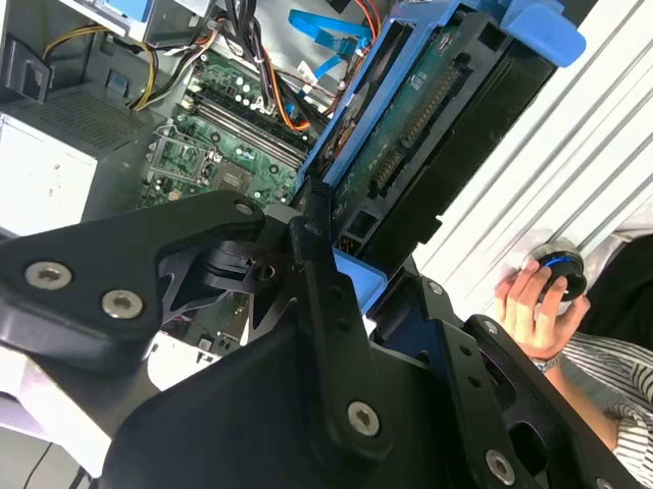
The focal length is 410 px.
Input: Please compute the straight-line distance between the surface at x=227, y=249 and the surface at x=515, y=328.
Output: 0.516 m
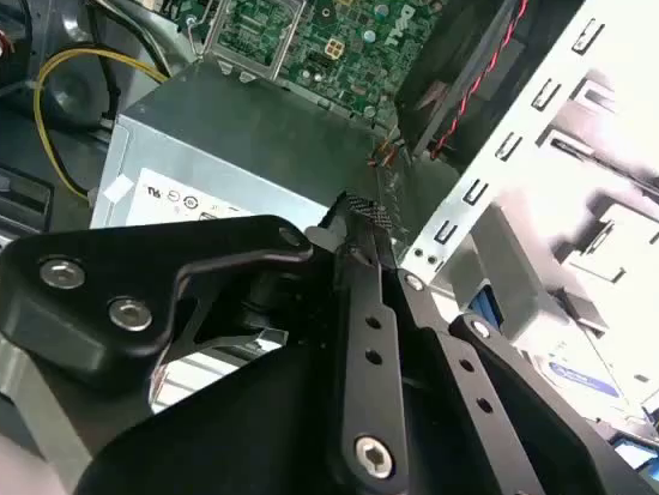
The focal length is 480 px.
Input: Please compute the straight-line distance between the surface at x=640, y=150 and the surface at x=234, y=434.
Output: 0.388 m
